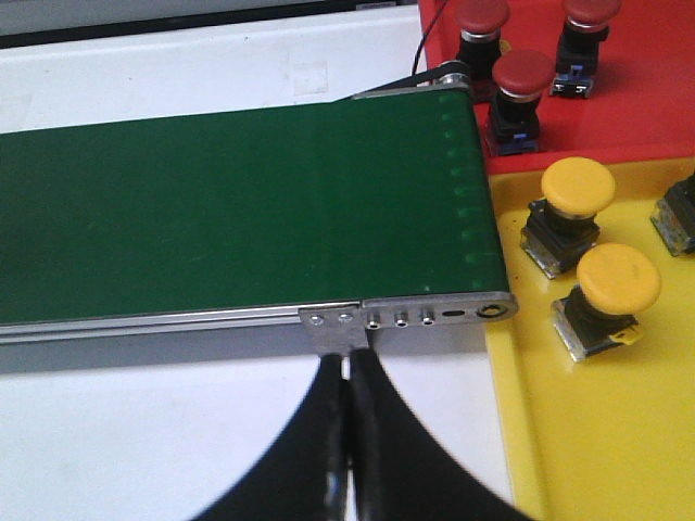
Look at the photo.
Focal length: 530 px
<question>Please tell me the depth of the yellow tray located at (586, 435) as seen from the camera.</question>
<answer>Around 298 millimeters</answer>
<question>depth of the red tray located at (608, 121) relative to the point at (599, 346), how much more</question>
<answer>Around 110 millimeters</answer>
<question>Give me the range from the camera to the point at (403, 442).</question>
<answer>Around 77 millimeters</answer>
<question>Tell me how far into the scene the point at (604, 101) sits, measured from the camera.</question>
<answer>Around 419 millimeters</answer>
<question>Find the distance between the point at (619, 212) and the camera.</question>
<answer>Around 368 millimeters</answer>
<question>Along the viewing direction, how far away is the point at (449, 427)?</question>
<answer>Around 312 millimeters</answer>
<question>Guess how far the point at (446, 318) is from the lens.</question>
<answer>Around 287 millimeters</answer>
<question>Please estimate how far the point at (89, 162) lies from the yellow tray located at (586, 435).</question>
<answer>Around 346 millimeters</answer>
